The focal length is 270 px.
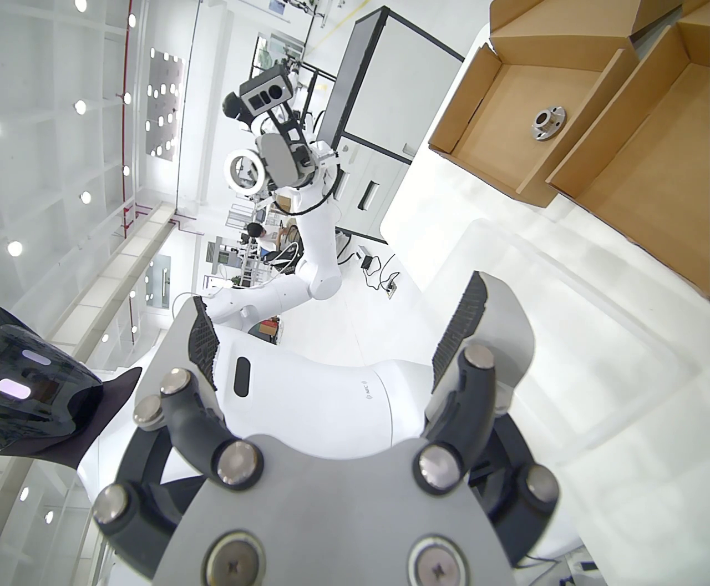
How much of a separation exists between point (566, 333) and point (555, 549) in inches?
11.68

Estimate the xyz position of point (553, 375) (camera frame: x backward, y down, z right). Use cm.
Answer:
(-34.4, 12.4, 29.5)

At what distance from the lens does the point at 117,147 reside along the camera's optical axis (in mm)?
4007

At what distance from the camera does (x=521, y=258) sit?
1.383 feet

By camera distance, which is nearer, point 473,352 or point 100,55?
point 473,352

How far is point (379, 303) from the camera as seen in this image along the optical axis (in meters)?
2.28

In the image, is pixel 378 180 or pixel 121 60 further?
pixel 121 60

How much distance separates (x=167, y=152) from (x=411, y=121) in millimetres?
5006

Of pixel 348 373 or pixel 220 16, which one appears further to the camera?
pixel 220 16

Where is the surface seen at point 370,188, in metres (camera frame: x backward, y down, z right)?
(-1.093, -0.400, 0.127)

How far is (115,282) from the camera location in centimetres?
414.9

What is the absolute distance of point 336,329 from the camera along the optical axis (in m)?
2.98

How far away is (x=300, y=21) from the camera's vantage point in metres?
3.57

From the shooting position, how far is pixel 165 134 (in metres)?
4.26

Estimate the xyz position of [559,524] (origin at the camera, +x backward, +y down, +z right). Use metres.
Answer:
(-0.318, 0.324, 0.303)

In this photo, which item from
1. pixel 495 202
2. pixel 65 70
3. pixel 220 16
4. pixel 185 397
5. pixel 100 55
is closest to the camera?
pixel 185 397

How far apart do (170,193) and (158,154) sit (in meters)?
0.68

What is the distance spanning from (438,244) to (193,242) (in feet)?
17.63

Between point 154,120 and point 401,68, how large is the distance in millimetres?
4963

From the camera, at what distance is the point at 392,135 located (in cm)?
96.6

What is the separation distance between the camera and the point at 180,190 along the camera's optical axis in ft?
15.39

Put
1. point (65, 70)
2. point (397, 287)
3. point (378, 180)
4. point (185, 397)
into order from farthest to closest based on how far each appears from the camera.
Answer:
1. point (65, 70)
2. point (397, 287)
3. point (378, 180)
4. point (185, 397)

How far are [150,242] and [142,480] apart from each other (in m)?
5.65
